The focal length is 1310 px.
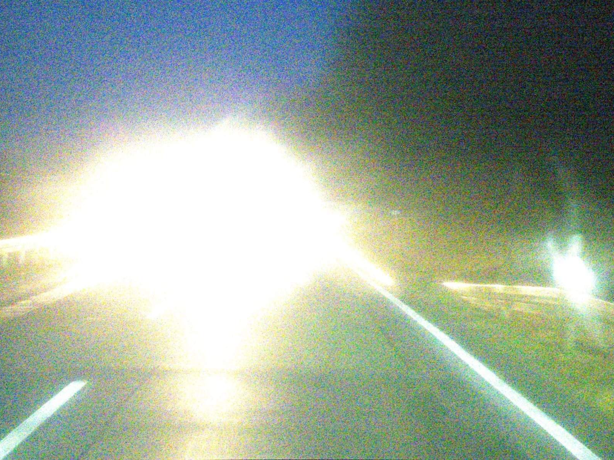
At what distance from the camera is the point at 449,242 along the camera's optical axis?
1255 inches

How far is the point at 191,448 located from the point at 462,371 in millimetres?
4277

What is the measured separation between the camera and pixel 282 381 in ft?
36.2

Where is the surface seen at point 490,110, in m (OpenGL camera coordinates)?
(5.98, 3.87, -42.83)

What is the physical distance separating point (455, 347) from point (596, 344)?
155 cm

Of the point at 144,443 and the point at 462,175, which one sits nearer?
the point at 144,443

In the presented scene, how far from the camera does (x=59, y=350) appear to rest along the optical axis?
1334 centimetres

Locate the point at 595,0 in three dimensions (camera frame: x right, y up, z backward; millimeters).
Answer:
(5798, 4575, -26404)

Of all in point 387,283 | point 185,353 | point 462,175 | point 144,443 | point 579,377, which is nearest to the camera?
point 144,443

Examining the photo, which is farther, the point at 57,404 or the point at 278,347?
the point at 278,347

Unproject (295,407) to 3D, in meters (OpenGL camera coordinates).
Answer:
(-0.08, -1.31, -9.77)

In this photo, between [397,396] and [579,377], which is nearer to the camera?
[397,396]

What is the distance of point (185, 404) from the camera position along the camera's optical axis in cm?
984

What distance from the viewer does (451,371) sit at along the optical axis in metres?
12.2

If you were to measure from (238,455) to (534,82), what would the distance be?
31042 mm

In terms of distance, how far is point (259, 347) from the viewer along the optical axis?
13.8 metres

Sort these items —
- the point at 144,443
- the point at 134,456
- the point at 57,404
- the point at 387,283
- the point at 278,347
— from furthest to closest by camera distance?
1. the point at 387,283
2. the point at 278,347
3. the point at 57,404
4. the point at 144,443
5. the point at 134,456

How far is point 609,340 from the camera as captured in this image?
1415cm

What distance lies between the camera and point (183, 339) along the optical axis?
14.5 metres

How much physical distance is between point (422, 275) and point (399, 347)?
12107 mm

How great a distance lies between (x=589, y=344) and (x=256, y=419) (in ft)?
17.9

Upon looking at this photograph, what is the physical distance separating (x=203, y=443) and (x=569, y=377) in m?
4.51

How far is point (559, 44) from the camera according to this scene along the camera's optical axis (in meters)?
30.1
